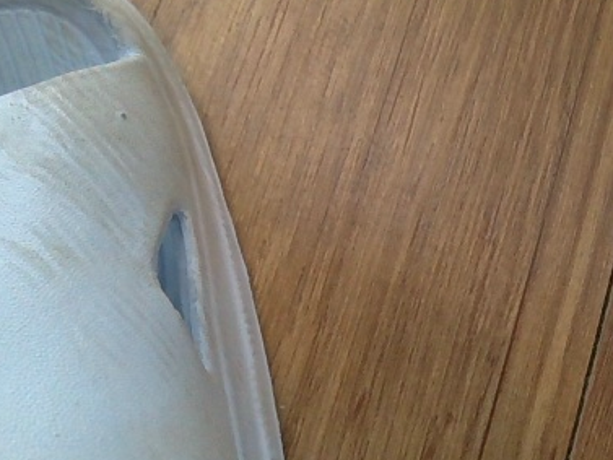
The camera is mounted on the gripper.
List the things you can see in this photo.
A pale slide sandal and a brown wood-grain floor.
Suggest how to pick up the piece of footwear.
Grip it gently by the upper strap.
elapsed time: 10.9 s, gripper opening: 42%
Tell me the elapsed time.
10.9 s
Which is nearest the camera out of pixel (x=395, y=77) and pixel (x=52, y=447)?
Pixel (x=52, y=447).
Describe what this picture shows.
A pale blue-white slide sandal with some dirty marks rests on a brown wood-grain floor, seen up close and partly cut off by the left edge.
